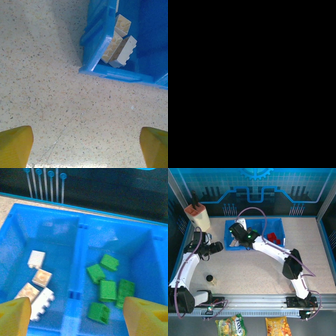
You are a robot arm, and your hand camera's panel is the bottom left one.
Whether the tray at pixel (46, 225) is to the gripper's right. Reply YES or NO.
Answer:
NO.
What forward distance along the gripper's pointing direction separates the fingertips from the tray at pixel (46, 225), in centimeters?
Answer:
25.2 cm along the approach axis.
